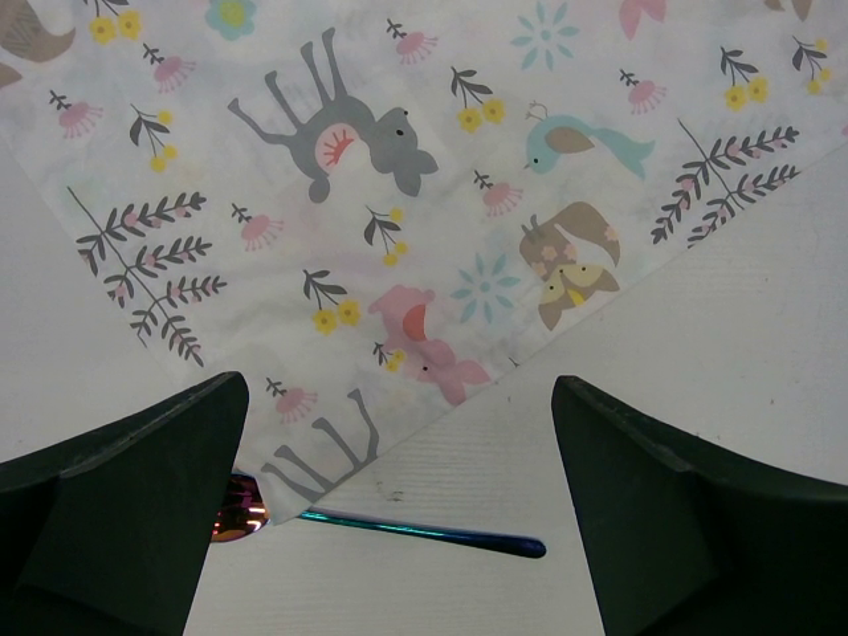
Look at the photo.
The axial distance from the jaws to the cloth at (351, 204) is 15.3 centimeters.
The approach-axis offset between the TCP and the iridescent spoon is 1.4 centimeters.
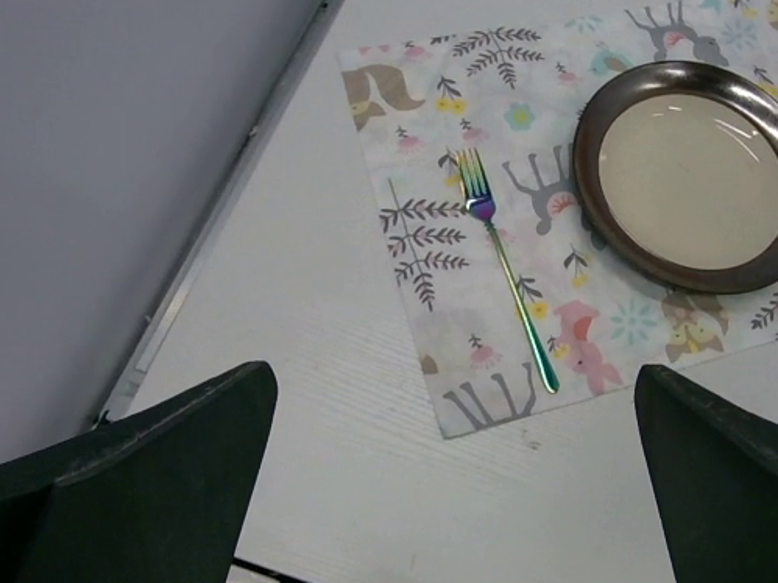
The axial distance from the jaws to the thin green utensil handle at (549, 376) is 17.6 centimeters.
